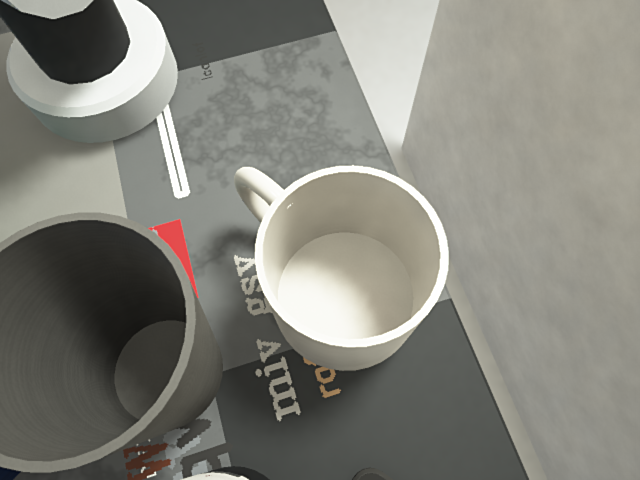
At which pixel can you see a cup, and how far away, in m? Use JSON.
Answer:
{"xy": [96, 342], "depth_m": 0.241}

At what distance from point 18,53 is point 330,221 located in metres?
0.217

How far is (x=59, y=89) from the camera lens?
290 millimetres

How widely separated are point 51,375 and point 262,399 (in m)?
0.100

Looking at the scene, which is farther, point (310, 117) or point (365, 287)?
point (310, 117)

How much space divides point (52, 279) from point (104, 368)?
0.072 meters

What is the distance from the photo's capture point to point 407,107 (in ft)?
4.118

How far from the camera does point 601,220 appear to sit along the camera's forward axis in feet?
1.882

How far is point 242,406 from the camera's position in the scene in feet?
0.842

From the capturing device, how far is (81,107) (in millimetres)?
285

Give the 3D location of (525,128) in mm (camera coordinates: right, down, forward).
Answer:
(278, -151, 669)

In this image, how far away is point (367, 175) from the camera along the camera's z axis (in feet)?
0.731

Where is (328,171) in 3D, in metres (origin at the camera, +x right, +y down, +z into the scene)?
(0.004, -0.031, 0.222)

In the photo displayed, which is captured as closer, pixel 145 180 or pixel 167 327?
pixel 167 327

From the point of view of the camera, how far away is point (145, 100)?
0.301 meters

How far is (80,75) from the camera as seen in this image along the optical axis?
0.285 m

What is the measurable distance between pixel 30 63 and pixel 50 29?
2.25 inches

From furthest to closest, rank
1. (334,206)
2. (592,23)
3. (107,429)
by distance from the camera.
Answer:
1. (592,23)
2. (334,206)
3. (107,429)
